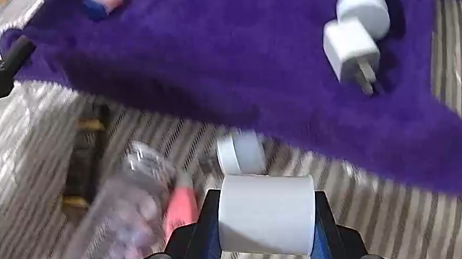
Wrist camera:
From the image, the width of the white roll at pixel x=264, y=215 is estimated at 0.031 m.
The photo places the white roll at pixel x=264, y=215 at a depth of 0.101 m.
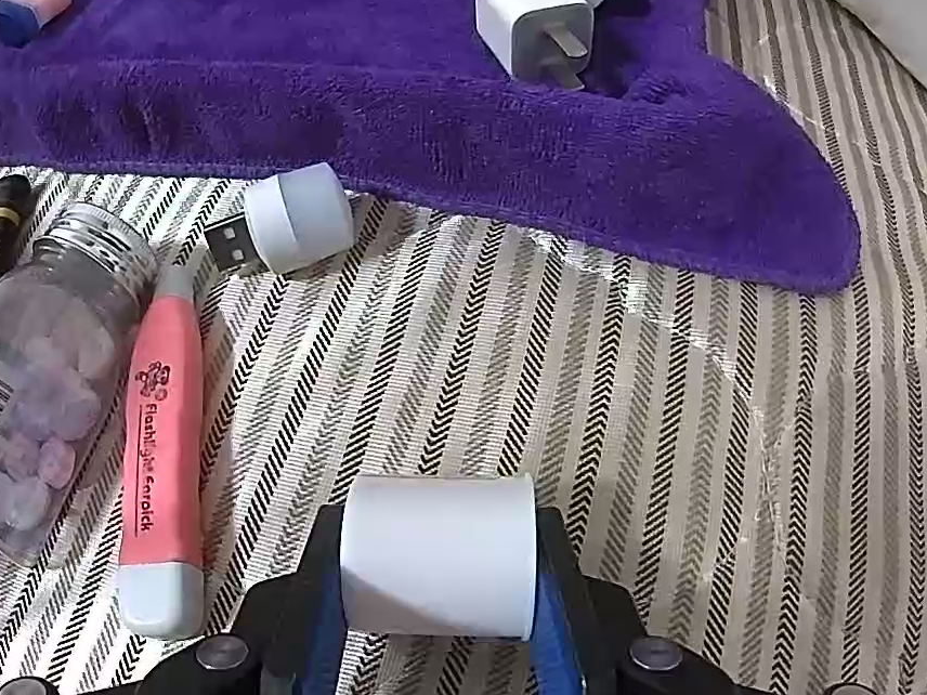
The photo places the white charger plug at pixel x=536, y=24 at a depth of 0.166 m.
